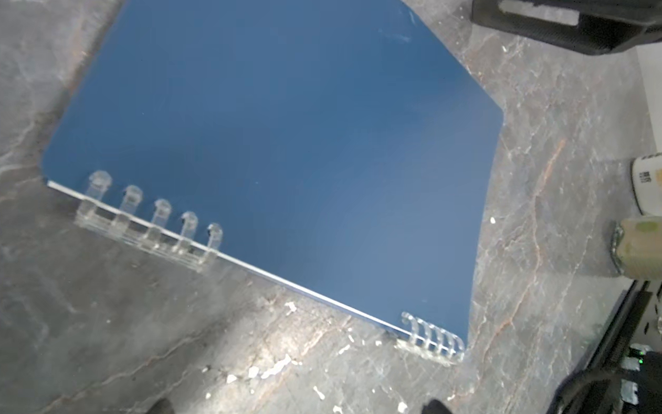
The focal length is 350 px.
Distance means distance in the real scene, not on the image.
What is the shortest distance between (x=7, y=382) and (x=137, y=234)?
1.99 inches

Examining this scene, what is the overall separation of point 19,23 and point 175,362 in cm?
11.0

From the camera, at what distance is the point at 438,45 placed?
219 mm

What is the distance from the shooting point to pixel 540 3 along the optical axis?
0.17 meters

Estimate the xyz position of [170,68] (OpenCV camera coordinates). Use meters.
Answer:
(-0.057, -0.046, 0.121)

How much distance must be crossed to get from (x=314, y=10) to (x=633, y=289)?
16.19 inches

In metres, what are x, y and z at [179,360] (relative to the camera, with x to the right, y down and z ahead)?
(-0.053, 0.050, 0.118)

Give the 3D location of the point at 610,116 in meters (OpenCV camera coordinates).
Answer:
(0.275, -0.084, 0.379)

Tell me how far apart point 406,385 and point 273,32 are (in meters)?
0.17

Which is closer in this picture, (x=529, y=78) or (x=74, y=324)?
(x=74, y=324)

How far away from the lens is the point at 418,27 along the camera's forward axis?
0.682 ft

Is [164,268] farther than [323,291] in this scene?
No

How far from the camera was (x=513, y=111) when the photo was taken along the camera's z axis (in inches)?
10.54

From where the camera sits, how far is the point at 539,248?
277mm

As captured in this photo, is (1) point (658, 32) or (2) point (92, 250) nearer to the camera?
(2) point (92, 250)

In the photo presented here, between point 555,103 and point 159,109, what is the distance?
0.31 m

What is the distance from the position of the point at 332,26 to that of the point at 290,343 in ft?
0.45

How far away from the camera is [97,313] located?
104 millimetres

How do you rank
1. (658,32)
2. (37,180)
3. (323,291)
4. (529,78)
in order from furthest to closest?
(529,78) → (658,32) → (323,291) → (37,180)

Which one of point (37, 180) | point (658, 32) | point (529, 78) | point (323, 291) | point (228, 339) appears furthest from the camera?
point (529, 78)

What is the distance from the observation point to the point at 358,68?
0.18 m

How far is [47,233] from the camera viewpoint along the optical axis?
0.321 ft

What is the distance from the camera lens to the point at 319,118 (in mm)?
160
